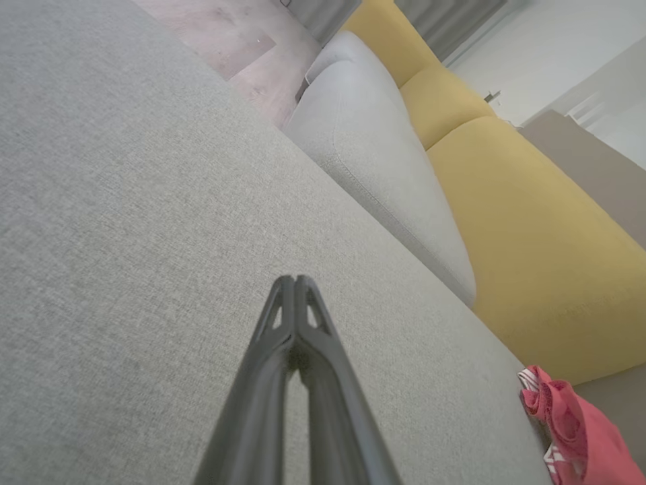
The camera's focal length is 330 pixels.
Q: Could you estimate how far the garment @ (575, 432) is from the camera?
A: 41.8 cm.
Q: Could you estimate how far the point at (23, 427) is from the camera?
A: 9.8 cm.
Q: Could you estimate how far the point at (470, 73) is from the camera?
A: 272.6 cm.
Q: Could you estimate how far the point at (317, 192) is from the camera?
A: 35.9 cm.
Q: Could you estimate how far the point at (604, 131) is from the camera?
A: 174.8 cm.
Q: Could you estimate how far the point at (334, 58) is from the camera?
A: 164.0 cm.
